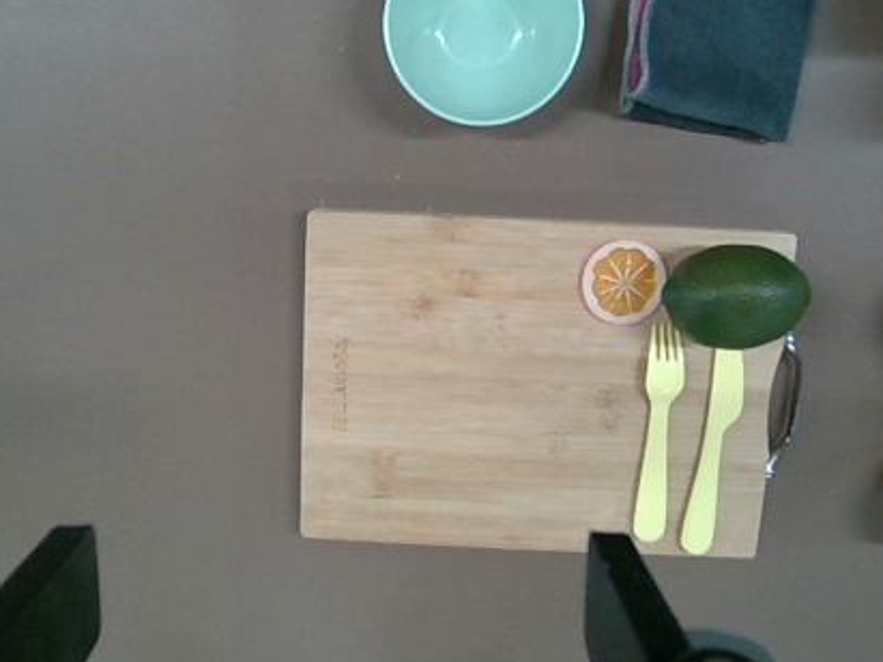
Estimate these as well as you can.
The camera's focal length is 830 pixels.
1. Please report the left/right offset of the cutting board near x=473, y=415 from the gripper. Answer in a sentence.
Relative to the jaws, the side-to-side position of the cutting board near x=473, y=415 is 0.063 m right.
2. How far forward is the orange slice, measured from the fingertips along where the gripper points? Answer in a sentence.
To be level with the orange slice, the gripper must still advance 0.393 m.
3. Along the line the hand is pointing, how far ahead of the fingertips does the cutting board near x=473, y=415 lie? Answer in a sentence.
Along the gripper's pointing direction, the cutting board near x=473, y=415 lies ahead of the fingertips by 0.406 m.
